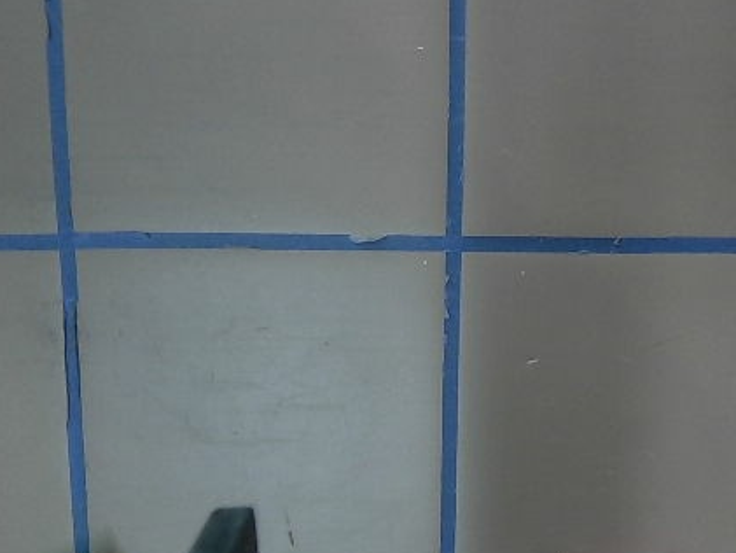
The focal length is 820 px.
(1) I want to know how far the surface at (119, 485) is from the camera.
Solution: About 535 mm
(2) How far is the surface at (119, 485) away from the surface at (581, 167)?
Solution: About 354 mm
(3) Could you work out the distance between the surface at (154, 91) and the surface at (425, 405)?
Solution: About 250 mm
